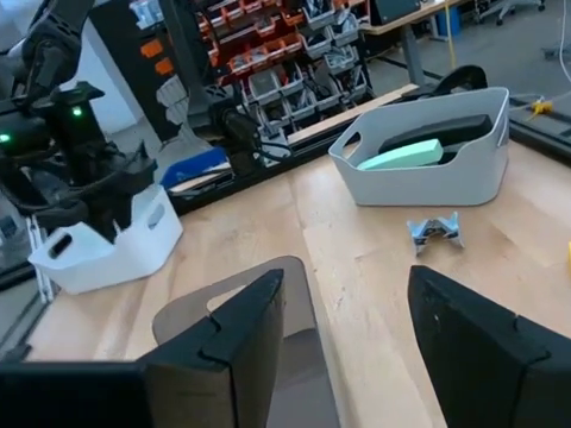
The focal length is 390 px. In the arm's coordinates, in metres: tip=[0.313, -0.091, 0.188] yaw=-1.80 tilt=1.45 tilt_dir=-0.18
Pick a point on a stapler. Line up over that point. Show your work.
Stapler: pixel (440, 226)
Going straight down, the gripper lands: below the picture
Offset right in the picture ~ 0.072 m
Offset up in the picture ~ 0.251 m
Picture right, in the arm's axes = (cos(yaw), sin(yaw)) = (cos(-1.80), sin(-1.80)) = (-0.227, -0.974)
Picture up, in the arm's axes = (-sin(yaw), cos(yaw)) = (0.974, -0.227)
Move = offset right * picture right + offset up * picture up = 0.072 * (-0.227, -0.974) + 0.251 * (0.974, -0.227) = (0.228, -0.127) m
Goal = tip + move = (0.313, -0.091) + (0.228, -0.127) = (0.541, -0.218) m
Length of the move = sqrt(0.228**2 + (-0.127)**2) = 0.261 m
Lined up already (within 0.02 m)? 0.261 >= 0.02, so no
